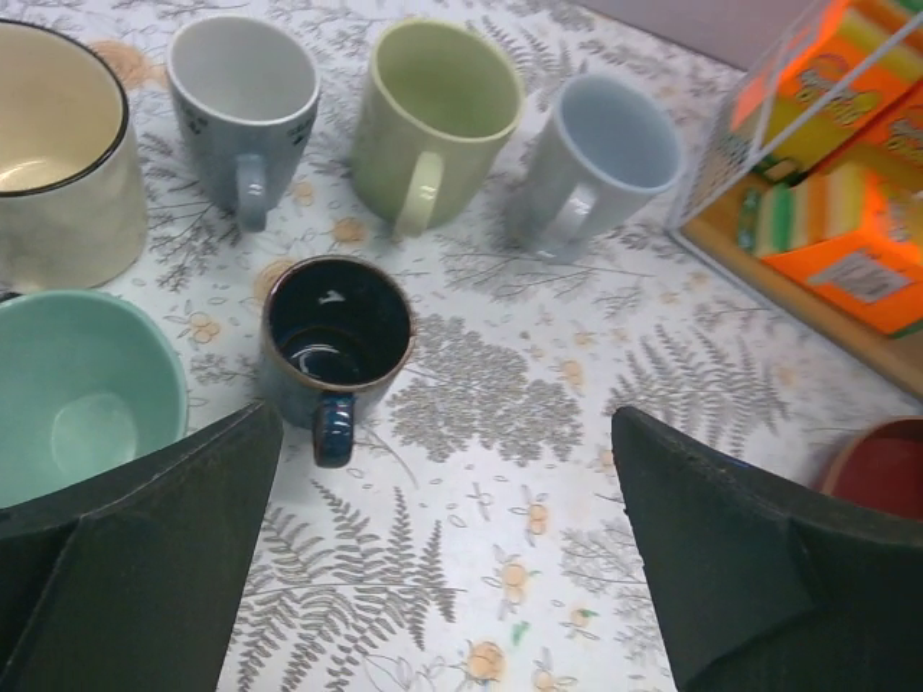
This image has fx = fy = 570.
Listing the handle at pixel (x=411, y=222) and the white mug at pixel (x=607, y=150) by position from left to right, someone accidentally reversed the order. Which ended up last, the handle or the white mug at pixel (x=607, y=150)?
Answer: the handle
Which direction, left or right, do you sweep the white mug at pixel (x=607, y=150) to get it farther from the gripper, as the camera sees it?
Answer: right
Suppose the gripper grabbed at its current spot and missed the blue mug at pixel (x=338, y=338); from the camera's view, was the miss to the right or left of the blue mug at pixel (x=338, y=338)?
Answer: right
